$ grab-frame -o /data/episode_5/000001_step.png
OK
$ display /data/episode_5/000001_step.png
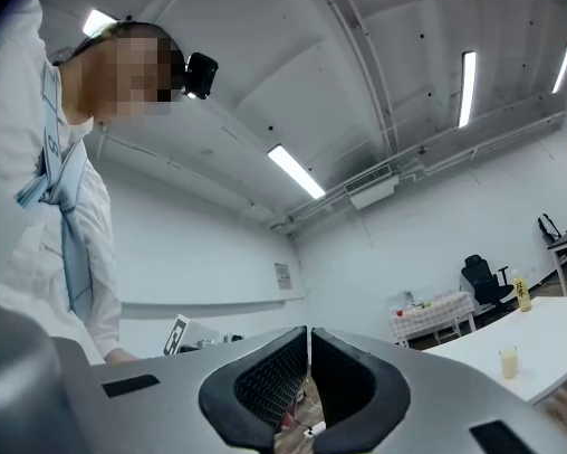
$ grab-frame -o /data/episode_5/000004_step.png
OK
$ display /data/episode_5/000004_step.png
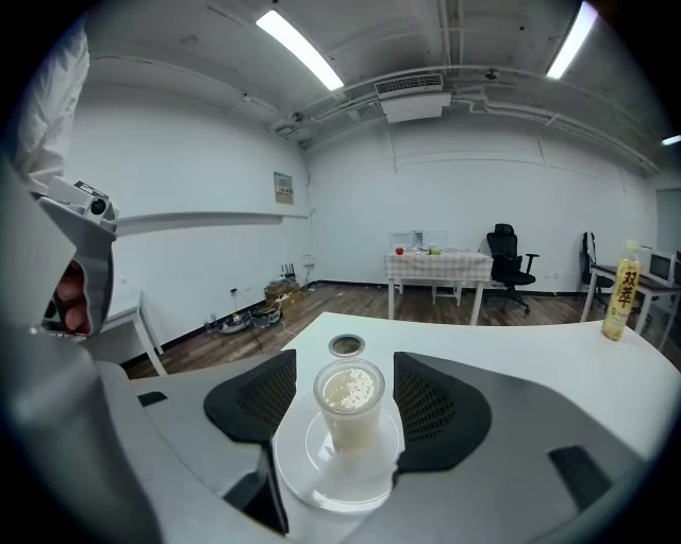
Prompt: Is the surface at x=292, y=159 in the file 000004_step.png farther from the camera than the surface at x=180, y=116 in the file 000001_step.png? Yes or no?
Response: Yes.

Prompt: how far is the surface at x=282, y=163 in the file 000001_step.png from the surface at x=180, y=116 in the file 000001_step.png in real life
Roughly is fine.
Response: 4 feet.

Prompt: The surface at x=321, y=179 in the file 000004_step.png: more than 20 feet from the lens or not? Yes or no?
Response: No.

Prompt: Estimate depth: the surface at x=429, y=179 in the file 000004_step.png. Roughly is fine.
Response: 7 feet.

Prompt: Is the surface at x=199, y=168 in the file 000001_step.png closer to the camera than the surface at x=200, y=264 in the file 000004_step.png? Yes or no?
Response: No.

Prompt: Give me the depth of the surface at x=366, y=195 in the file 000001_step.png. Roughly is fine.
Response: 9 feet.

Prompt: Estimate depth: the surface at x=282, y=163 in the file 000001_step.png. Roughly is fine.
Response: 7 feet.

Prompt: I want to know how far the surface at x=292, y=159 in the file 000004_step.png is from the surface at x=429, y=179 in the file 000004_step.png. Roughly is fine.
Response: 8 feet.

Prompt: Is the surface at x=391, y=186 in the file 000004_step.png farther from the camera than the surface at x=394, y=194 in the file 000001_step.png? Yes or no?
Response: No.

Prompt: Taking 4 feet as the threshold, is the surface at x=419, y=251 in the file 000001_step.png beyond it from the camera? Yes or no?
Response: Yes.

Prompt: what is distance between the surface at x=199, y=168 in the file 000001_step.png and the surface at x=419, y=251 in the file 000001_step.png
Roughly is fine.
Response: 12 feet.

